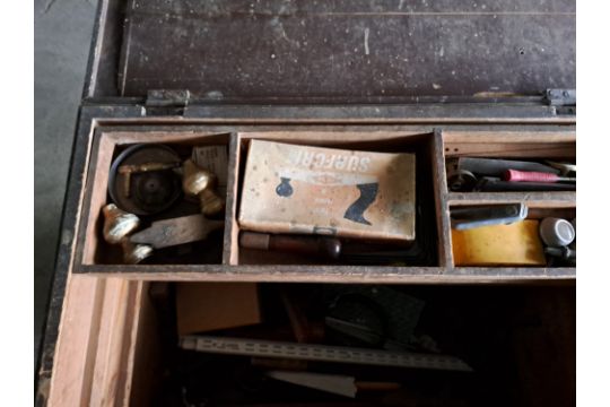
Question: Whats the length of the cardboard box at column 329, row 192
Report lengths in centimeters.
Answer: ~19.8 cm

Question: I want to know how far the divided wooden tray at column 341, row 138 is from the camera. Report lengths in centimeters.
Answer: ~71.6 cm

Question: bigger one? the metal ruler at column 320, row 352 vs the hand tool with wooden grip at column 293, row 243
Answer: the metal ruler

